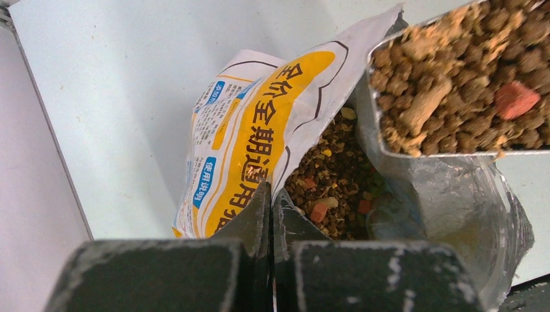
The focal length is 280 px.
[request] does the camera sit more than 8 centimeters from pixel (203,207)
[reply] Yes
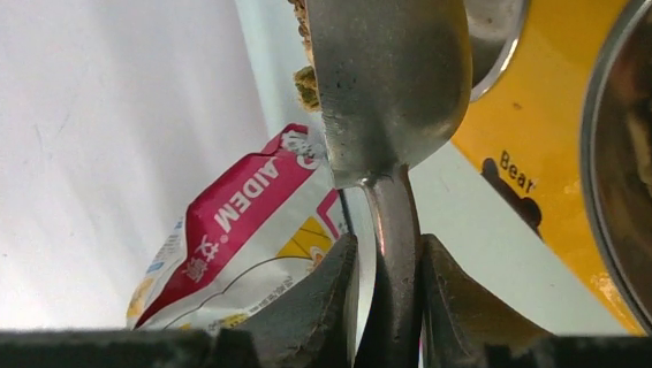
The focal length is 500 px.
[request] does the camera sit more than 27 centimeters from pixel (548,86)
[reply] No
